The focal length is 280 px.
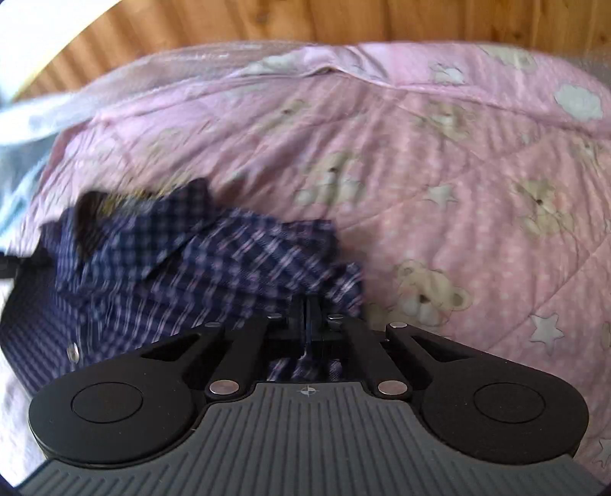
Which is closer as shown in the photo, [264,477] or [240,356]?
[264,477]

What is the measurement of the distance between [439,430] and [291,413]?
0.03m

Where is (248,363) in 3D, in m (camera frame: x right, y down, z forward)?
(-0.016, 0.027, 0.070)

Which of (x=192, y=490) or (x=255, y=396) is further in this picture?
(x=255, y=396)

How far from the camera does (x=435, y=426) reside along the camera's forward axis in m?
0.05

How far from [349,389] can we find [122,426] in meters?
0.05

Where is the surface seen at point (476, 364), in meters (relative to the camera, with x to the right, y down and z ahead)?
(0.044, 0.028, 0.062)

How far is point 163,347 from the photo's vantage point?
2.95 inches

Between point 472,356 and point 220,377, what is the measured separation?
68 mm

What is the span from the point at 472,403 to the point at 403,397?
1.6 cm

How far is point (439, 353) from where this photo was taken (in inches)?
2.95

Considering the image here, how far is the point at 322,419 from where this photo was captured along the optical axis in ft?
0.17

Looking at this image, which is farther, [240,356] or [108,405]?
[240,356]

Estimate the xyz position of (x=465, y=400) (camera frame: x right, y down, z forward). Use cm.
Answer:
(3.5, 3.1, 5.1)

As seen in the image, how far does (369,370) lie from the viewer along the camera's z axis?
0.07m

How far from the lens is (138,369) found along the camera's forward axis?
0.200ft

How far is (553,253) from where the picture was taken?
16.7cm

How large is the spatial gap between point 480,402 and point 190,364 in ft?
0.24

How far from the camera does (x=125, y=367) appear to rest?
6.1 cm

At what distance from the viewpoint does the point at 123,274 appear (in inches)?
7.47

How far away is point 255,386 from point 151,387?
0.03 m
